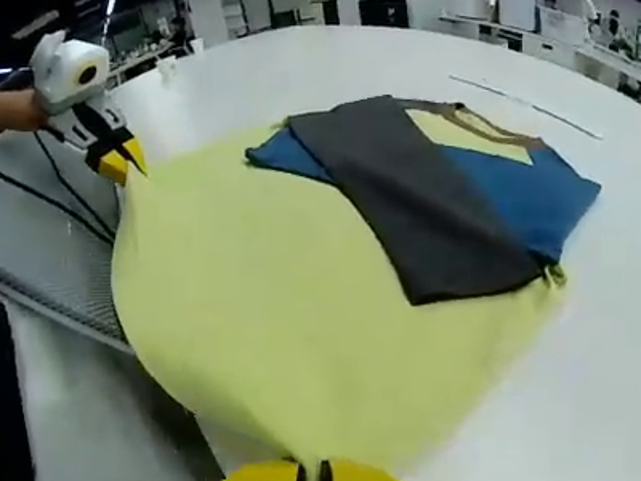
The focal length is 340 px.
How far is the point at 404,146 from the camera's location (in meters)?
0.313

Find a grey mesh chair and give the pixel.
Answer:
[18, 234]

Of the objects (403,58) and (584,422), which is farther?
(403,58)

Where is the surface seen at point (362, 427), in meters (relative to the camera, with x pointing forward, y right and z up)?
(0.113, 0.017, -0.070)

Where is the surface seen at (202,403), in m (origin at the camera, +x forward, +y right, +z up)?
(0.115, -0.046, -0.062)

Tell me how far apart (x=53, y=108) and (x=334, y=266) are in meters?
0.322

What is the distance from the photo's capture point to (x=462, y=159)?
290 mm

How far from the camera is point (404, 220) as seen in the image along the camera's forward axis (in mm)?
231

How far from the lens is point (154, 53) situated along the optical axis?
4114mm

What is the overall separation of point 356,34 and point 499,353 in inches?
49.51

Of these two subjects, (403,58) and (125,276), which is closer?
(125,276)

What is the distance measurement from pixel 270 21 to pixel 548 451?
686.0 cm

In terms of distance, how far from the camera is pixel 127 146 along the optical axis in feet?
0.993

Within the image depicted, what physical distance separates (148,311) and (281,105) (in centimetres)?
40.6

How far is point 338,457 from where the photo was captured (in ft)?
0.332

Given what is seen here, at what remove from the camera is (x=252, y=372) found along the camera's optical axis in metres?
0.125

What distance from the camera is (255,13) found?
206.75 inches

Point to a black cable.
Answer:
(18, 185)

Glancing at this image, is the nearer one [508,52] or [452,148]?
[452,148]
